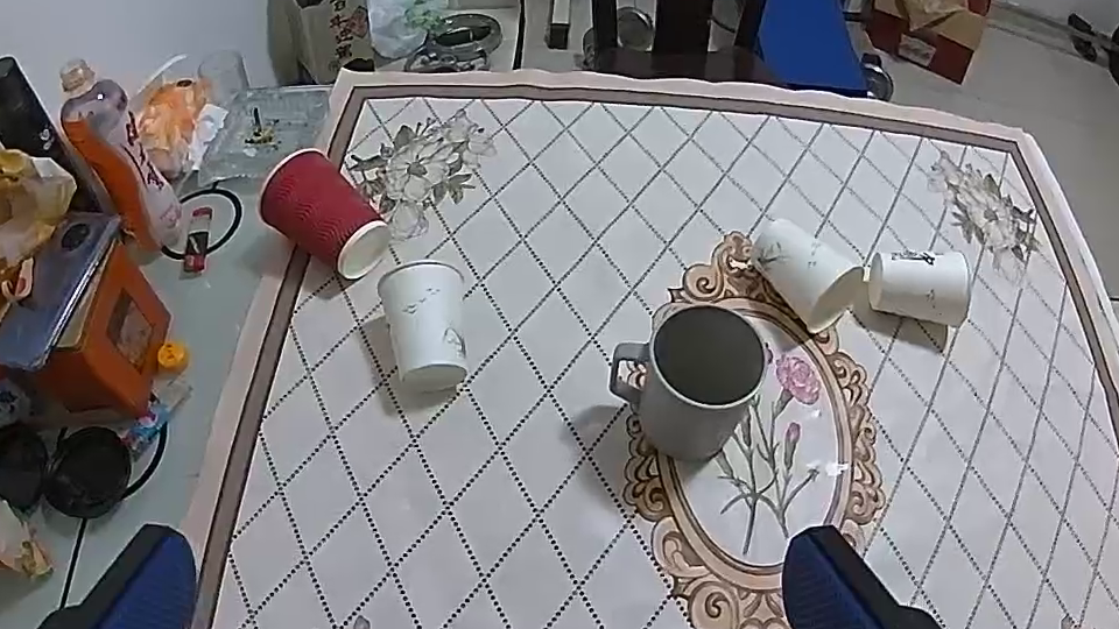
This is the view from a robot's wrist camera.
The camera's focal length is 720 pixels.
If a pointer landed on the grey mug when it was meant for the red cup at (x=314, y=206), which direction would correct it, left or right?
Left
Dragging the mouse pointer from the red cup at (x=314, y=206) to the grey mug in this image, which way would it move, right or left?
Right
